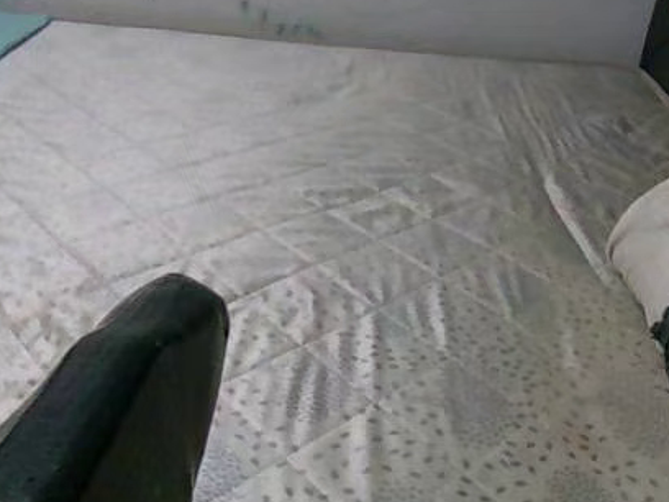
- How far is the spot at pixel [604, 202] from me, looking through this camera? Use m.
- 0.644 m.
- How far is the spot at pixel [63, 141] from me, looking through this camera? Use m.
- 0.702 m.
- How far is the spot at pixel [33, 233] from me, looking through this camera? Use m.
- 0.563 m.
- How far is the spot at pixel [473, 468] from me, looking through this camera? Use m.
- 0.372 m.
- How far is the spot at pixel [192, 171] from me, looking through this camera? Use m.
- 0.661 m.
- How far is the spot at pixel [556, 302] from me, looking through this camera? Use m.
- 0.506 m.
